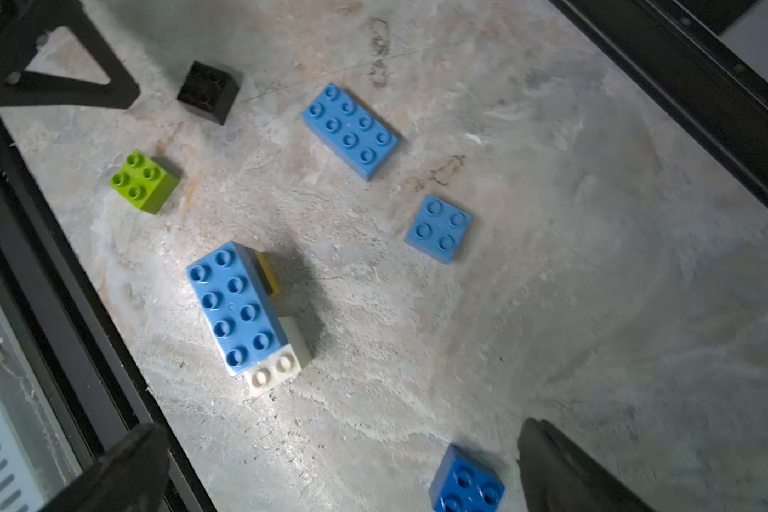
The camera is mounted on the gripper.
**Rotate the picture 270 degrees clockwise. Does the dark blue square brick at pixel (464, 488) end up above or below the lime green brick at pixel (142, 182)?**
above

**From the camera's view, does putting your hand on the left side of the long blue studded brick at pixel (343, 125) and pushing move the long blue studded brick at pixel (343, 125) toward the lime green brick at pixel (142, 182)?**
no

**To find the long blue studded brick at pixel (343, 125) in the image after spotting the dark blue square brick at pixel (464, 488), should I look right or left?**
left

